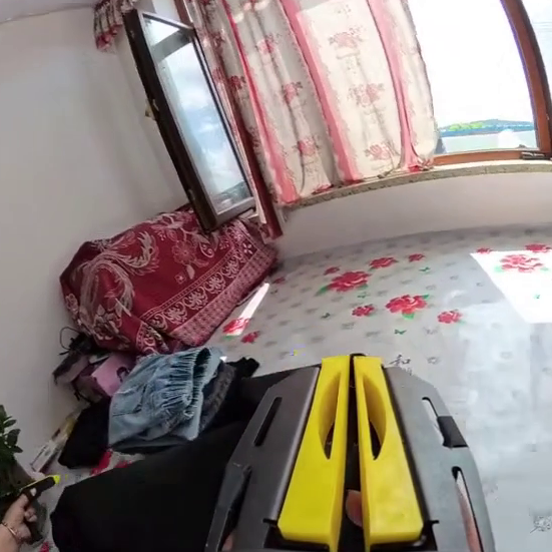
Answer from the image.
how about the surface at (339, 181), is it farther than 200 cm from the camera Nope.
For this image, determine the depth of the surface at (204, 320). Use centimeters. 131.2 cm.
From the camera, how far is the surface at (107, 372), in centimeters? 100.2 cm.
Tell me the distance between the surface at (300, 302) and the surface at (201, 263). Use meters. 0.539 m.
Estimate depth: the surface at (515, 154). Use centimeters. 110.2 cm.
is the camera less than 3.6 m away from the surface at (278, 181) Yep.
